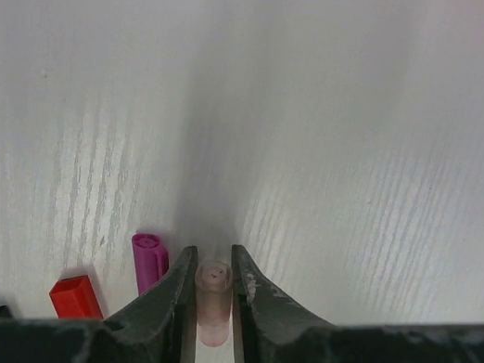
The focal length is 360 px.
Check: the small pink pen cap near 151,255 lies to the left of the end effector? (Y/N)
Y

